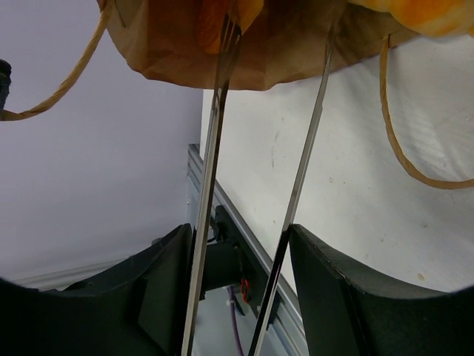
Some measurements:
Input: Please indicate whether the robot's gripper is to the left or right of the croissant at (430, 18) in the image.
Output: left
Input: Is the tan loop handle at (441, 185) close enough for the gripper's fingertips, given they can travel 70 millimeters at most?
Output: nope
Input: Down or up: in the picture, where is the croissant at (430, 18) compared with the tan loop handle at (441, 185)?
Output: up
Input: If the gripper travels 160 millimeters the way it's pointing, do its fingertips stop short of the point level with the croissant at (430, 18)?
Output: nope
